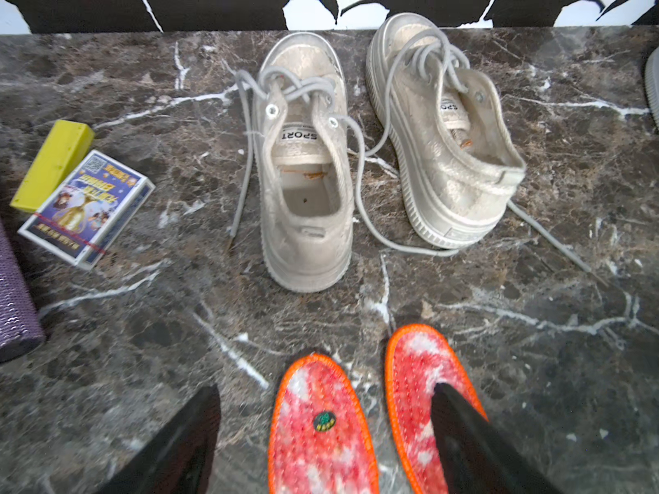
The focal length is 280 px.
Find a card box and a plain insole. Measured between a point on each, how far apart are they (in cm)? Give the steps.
Card box: pixel (86, 209), depth ≈ 23.8 cm
Plain insole: pixel (416, 376), depth ≈ 22.2 cm
Difference across the image ≈ 30.5 cm
Depth difference = 23.8 - 22.2 = 1.6 cm
Straight-line distance = √(difference across the image² + depth difference²) = √(30.5² + 1.6²) = 30.5 cm
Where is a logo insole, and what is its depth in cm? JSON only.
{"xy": [320, 428], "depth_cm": 20.4}
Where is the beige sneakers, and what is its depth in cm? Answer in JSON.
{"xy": [445, 171], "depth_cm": 22.2}
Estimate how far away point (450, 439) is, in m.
0.083
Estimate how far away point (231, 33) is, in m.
0.347
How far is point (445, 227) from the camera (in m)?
0.240
